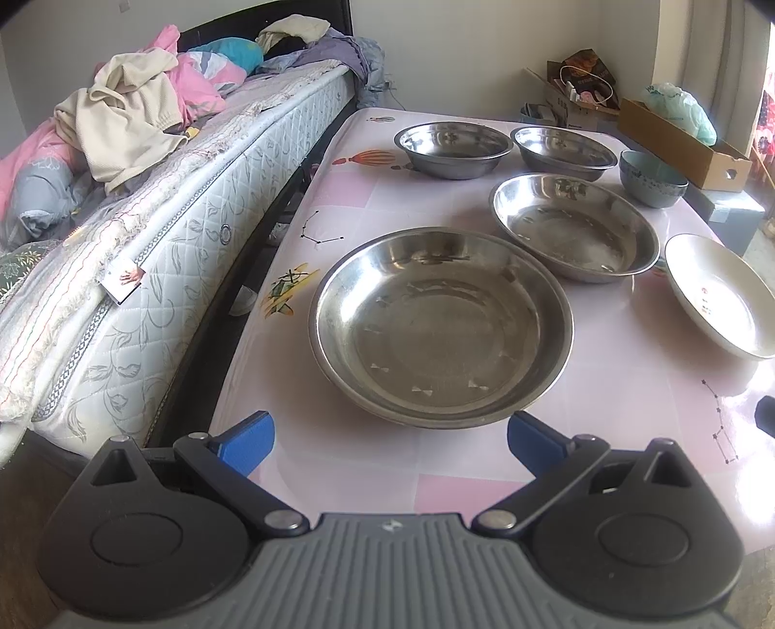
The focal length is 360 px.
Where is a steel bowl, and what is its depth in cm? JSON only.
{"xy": [434, 326], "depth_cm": 29.3}
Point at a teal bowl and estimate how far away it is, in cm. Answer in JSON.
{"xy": [647, 177], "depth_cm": 37.0}
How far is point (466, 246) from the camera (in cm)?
31.7
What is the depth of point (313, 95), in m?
1.052
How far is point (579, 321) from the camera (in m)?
0.287
